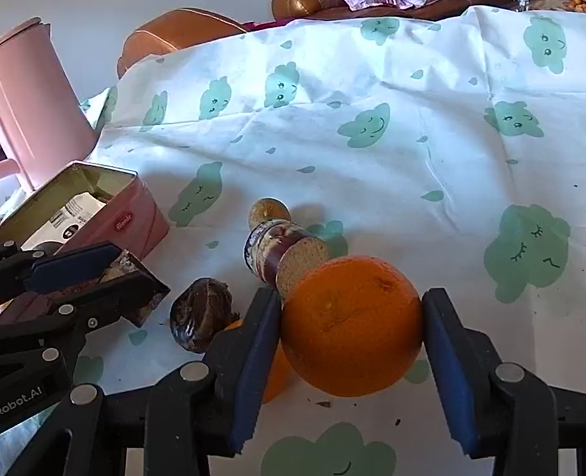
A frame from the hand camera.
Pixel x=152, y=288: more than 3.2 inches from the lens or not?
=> Yes.
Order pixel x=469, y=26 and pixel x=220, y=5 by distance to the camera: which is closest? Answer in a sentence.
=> Pixel x=469, y=26 is nearer the lens.
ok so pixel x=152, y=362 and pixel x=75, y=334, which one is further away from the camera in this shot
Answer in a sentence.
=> The farther one is pixel x=152, y=362.
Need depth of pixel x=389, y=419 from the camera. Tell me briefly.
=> About 5.3 inches.
